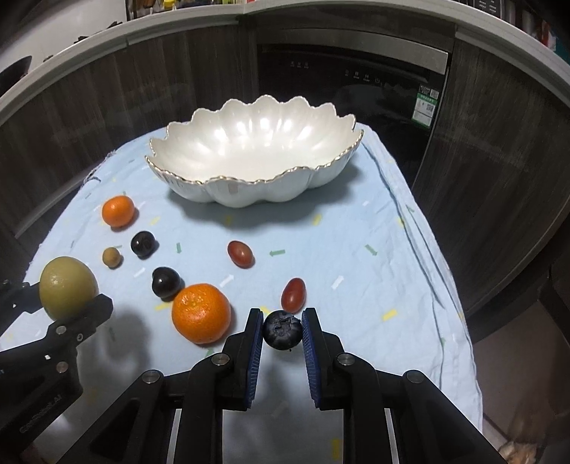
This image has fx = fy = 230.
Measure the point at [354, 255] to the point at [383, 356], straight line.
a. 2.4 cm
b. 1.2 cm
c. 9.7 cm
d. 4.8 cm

c

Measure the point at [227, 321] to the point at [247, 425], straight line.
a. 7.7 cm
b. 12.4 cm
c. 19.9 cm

a

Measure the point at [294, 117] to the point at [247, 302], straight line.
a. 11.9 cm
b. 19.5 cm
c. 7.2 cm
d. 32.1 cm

d

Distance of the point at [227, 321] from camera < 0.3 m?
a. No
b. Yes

b

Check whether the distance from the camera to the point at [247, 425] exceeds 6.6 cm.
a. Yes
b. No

a

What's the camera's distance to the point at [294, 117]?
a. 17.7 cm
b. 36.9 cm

b

